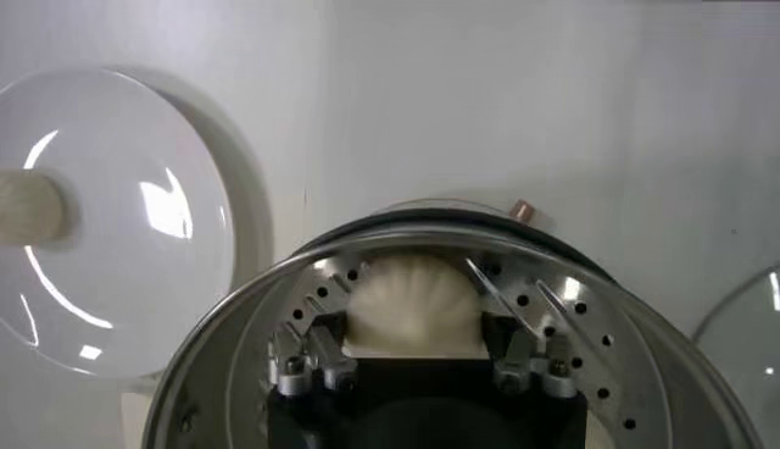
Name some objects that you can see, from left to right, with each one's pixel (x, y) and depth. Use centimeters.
white plate: [148, 249], 42.4 cm
metal steamer pot: [640, 378], 23.1 cm

